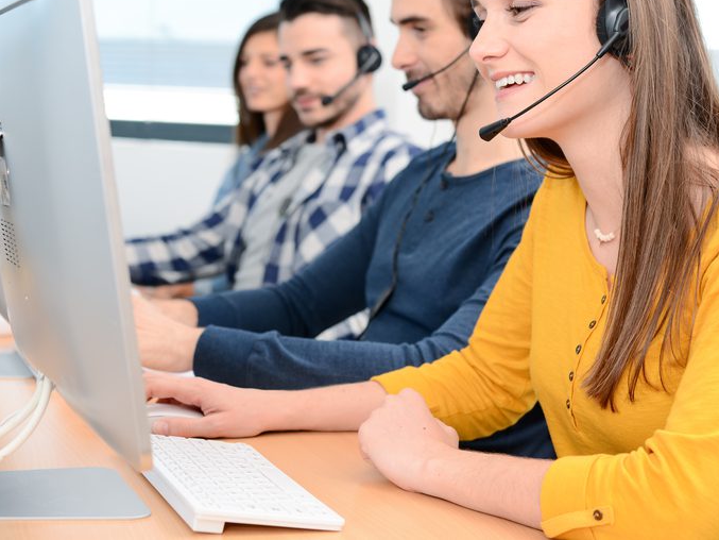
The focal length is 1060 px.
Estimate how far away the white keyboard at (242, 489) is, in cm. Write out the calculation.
Edges: (152, 436), (343, 527)
Real size: about 18.1 cm
Size in the image = sqrt((343 - 152)^2 + (527 - 436)^2) = 212 px
Depth = focal length * real size / size in the image = 1060 * 18.1 / 212 = 90.5 cm
